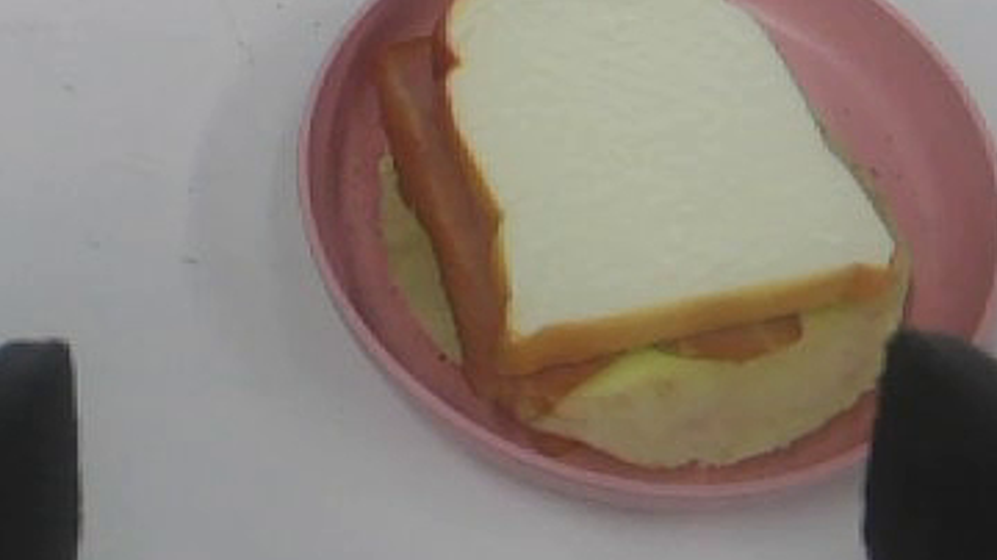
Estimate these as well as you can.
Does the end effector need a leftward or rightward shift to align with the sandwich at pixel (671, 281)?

Right

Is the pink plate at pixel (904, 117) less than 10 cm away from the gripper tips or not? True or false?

False

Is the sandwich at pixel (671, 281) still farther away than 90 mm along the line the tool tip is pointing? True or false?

True

